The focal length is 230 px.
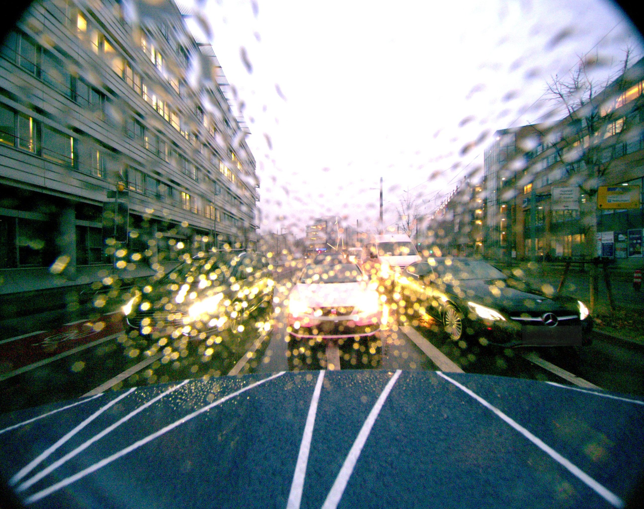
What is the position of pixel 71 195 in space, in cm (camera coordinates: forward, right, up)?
(1058, -1175, 285)

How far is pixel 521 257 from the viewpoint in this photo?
48834 mm

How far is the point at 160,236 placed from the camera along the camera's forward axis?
738 inches

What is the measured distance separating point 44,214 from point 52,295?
3.87 metres

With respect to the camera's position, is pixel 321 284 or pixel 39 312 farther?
pixel 39 312

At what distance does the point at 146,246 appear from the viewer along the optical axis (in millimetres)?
17010

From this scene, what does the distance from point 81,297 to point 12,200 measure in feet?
16.5

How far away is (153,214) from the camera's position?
16175mm

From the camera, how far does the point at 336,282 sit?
5.83 m

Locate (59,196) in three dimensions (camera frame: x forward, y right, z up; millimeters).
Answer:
(10202, -11926, 2727)

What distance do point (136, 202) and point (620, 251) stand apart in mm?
52675

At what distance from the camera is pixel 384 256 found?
10.2 m

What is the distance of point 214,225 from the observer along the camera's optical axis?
26446mm

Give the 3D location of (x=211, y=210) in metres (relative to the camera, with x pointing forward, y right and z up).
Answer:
(26.06, -12.88, 5.36)

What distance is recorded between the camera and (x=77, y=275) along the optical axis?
38.2 ft

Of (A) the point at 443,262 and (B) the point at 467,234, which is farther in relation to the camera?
(B) the point at 467,234

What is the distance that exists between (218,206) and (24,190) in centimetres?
1933

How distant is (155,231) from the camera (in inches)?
667

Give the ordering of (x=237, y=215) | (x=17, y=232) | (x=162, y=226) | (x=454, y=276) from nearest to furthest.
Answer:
(x=454, y=276)
(x=17, y=232)
(x=162, y=226)
(x=237, y=215)

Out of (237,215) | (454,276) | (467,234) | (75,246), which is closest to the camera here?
(454,276)

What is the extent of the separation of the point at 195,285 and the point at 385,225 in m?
25.0

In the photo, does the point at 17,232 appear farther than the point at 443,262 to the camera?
No

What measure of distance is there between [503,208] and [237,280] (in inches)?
2632
